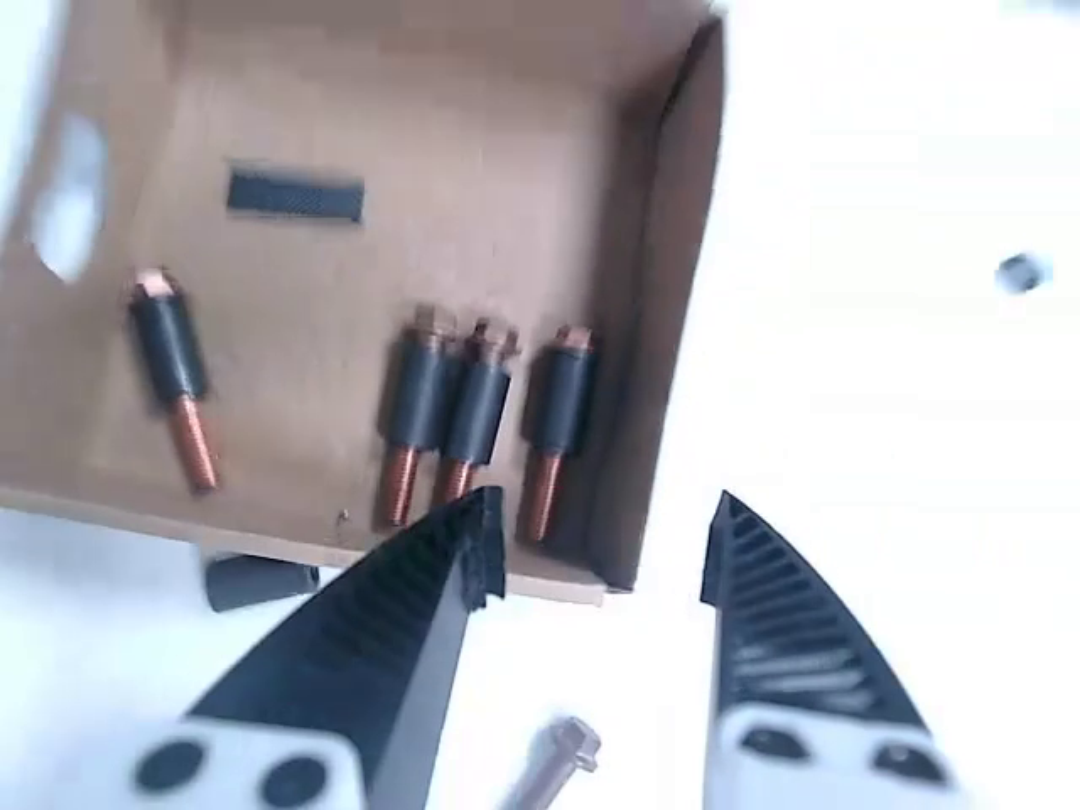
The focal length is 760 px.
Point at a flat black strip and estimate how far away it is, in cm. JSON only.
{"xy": [294, 194], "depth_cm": 27.2}
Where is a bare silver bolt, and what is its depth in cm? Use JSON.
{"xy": [561, 760], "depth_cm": 25.2}
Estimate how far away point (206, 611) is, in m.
0.261
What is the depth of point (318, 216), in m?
0.273
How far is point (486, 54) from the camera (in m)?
0.272
